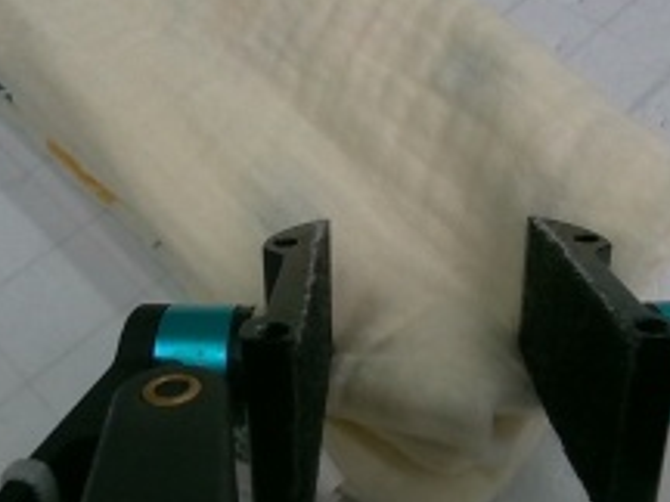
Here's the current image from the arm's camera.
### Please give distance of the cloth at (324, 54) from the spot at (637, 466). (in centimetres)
approx 10.0 cm

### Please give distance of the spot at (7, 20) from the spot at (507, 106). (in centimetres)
approx 10.8 cm

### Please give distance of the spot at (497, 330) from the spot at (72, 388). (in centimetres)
approx 6.9 cm

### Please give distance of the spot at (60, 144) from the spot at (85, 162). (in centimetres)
approx 0.8 cm

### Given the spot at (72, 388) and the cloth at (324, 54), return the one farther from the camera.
That would be the cloth at (324, 54).

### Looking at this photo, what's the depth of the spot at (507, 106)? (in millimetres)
I'd estimate 121 mm.

